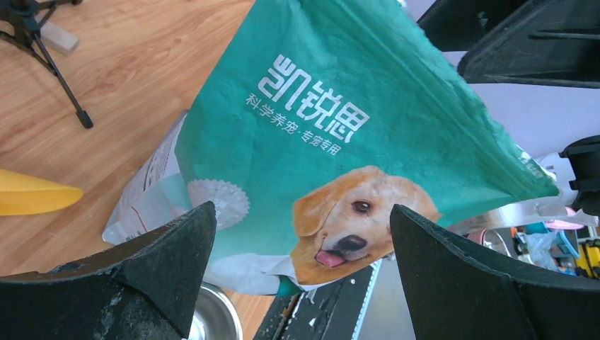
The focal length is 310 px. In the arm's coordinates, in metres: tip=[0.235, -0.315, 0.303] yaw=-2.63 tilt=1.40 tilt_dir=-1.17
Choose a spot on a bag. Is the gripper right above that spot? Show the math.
Bag: pixel (338, 127)
Spot straight below the gripper: (231, 244)
Offset right in the picture ≈ 0.014 m
Offset up in the picture ≈ 0.045 m
Picture right, in the arm's axes = (cos(yaw), sin(yaw)) = (cos(-2.63), sin(-2.63)) = (-0.872, -0.490)
Picture up, in the arm's axes = (-sin(yaw), cos(yaw)) = (0.490, -0.872)
Move = offset right · picture right + offset up · picture up = 0.014 · (-0.872, -0.490) + 0.045 · (0.490, -0.872) = (0.010, -0.046) m
New position = tip + move = (0.235, -0.315) + (0.010, -0.046) = (0.245, -0.361) m
Length of the move = √(0.010² + (-0.046)²) = 0.047 m
Lined up (within 0.02 m)? 0.047 ≥ 0.02, so no
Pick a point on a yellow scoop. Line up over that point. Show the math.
Yellow scoop: pixel (32, 195)
Spot straight below the gripper: (231, 244)
Offset right in the picture ≈ -0.139 m
Offset up in the picture ≈ 0.052 m
Picture right, in the arm's axes = (cos(yaw), sin(yaw)) = (cos(-2.63), sin(-2.63)) = (-0.872, -0.490)
Picture up, in the arm's axes = (-sin(yaw), cos(yaw)) = (0.490, -0.872)
Move = offset right · picture right + offset up · picture up = -0.139 · (-0.872, -0.490) + 0.052 · (0.490, -0.872) = (0.147, 0.023) m
New position = tip + move = (0.235, -0.315) + (0.147, 0.023) = (0.382, -0.292) m
Length of the move = √(0.147² + 0.023²) = 0.149 m
Lined up to begin with (within 0.02 m)? 0.149 ≥ 0.02, so no
